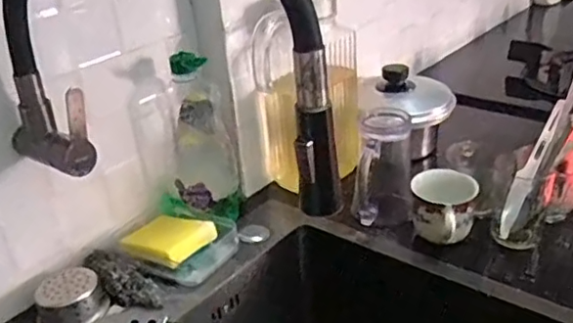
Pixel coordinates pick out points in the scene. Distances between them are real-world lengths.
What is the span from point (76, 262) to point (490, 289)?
454 millimetres

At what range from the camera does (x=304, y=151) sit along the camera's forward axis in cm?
44.9

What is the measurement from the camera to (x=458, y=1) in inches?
49.11

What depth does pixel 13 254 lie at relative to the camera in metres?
0.616

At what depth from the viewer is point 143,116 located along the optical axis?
27.85 inches

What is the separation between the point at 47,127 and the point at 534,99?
864 millimetres

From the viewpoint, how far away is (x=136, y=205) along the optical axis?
717mm

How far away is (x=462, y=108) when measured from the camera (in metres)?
1.011

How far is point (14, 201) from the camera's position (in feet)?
1.969

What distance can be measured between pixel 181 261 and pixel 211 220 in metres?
0.060

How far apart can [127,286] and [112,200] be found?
0.111m

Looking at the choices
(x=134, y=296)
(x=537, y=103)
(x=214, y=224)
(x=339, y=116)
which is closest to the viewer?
(x=134, y=296)

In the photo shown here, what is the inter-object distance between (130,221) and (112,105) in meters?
0.141

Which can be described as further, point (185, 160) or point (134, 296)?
point (185, 160)

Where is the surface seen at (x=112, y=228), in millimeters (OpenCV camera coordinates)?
(-204, 79, 700)

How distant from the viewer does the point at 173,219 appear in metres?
0.713

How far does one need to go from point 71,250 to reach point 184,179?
15.7 centimetres

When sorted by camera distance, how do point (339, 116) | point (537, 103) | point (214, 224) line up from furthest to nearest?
point (537, 103), point (339, 116), point (214, 224)

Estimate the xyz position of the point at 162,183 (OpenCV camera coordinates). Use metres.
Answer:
(-0.153, 0.027, 0.738)

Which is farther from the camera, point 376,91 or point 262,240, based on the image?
point 376,91

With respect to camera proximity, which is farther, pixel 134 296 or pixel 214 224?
pixel 214 224

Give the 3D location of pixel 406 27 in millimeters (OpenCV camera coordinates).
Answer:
(232, -259, 1153)

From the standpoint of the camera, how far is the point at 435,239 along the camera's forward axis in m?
0.677
